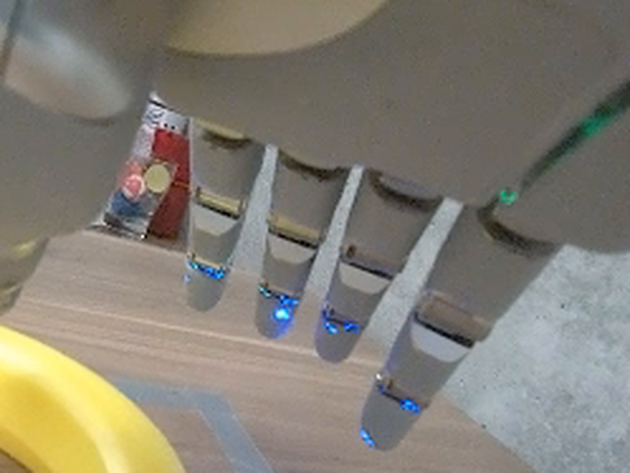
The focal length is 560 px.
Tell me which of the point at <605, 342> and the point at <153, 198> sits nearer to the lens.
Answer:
That would be the point at <605, 342>.
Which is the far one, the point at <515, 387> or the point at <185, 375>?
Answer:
The point at <515, 387> is farther.
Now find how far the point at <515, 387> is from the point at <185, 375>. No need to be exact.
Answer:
Looks like 24 centimeters.
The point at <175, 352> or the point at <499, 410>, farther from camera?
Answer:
The point at <499, 410>.
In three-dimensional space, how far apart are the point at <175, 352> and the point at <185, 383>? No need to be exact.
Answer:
~3 centimeters
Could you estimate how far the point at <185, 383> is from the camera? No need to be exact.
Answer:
Somewhere near 28 centimeters.
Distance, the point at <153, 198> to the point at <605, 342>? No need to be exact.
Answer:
I get 54 centimeters.
